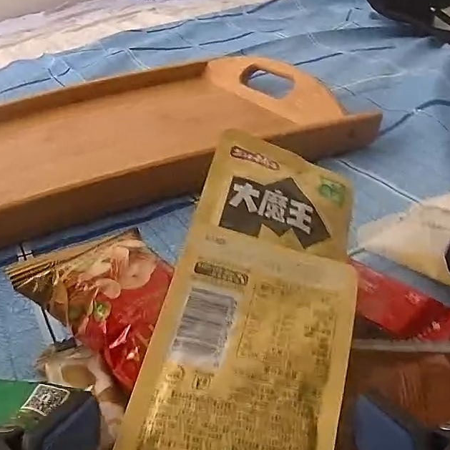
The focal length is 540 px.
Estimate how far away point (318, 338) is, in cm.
16.7
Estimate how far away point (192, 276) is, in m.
0.177
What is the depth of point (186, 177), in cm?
32.3
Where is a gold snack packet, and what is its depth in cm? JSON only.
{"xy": [235, 365], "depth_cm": 15.9}
